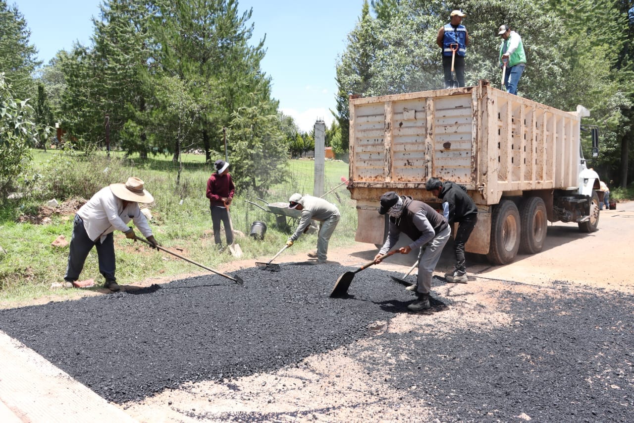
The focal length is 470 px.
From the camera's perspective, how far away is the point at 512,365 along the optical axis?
12.4 feet

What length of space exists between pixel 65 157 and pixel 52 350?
676 centimetres

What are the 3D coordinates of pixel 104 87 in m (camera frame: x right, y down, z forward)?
(-9.96, -5.82, 21.86)

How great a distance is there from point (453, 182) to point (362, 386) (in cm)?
416

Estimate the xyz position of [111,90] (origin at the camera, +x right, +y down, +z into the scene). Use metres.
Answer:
(-9.63, -5.64, 21.89)

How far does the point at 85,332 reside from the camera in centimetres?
420

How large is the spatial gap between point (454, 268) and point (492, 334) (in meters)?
2.87

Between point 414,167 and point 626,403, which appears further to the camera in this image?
point 414,167

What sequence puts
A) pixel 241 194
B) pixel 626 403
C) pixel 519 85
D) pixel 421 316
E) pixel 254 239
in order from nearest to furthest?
pixel 626 403 → pixel 421 316 → pixel 254 239 → pixel 241 194 → pixel 519 85

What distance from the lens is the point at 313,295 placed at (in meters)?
5.62

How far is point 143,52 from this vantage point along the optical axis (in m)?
22.1

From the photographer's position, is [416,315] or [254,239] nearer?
[416,315]

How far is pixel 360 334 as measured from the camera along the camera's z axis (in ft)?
14.9

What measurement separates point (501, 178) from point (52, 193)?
27.4 ft

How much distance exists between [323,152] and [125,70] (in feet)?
50.7

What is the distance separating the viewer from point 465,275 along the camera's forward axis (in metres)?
6.68

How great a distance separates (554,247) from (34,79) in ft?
142

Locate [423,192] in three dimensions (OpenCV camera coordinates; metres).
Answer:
(1.65, -0.29, 7.20)

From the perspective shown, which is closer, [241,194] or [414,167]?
[414,167]

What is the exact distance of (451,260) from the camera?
8.18 meters

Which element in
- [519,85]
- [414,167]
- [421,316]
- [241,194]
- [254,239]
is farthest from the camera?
[519,85]

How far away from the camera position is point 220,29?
1936 centimetres

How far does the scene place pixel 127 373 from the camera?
3.45m
